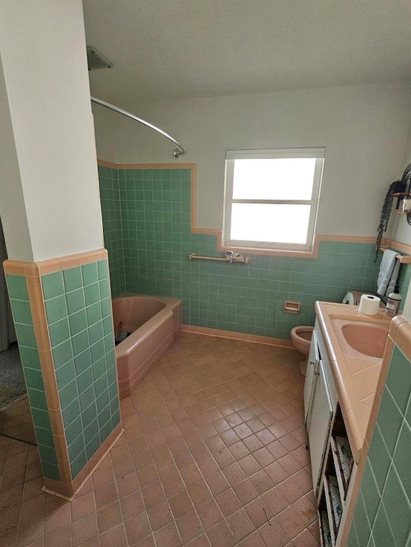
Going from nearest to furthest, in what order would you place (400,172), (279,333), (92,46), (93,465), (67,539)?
(67,539)
(93,465)
(92,46)
(400,172)
(279,333)

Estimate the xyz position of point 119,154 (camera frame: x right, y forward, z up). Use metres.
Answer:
(-0.95, 2.75, 1.31)

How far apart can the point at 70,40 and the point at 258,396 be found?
2.39 metres

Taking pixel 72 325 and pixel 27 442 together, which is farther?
pixel 27 442

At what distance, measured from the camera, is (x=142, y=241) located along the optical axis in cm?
287

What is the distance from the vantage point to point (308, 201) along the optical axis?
92.8 inches

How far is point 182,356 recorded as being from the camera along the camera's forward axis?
2443 millimetres

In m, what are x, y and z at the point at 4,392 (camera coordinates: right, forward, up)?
(-1.45, 1.78, -0.87)

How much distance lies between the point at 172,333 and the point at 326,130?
2.46 metres

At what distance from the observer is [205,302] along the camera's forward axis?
2.80 m

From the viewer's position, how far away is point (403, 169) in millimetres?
1993

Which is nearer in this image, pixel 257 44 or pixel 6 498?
pixel 6 498

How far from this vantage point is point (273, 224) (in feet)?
8.31

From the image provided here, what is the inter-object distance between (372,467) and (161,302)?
7.98ft

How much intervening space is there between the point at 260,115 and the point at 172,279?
188cm

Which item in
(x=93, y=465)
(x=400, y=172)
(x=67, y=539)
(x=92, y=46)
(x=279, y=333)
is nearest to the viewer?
(x=67, y=539)

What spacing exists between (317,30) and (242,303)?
218 cm

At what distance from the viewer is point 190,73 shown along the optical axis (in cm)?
195

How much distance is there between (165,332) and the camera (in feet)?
8.08

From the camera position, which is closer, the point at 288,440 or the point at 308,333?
the point at 288,440

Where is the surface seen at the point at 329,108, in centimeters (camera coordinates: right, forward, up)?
(108, 208, 143)

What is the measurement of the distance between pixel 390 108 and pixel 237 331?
247 centimetres

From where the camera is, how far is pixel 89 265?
1230mm
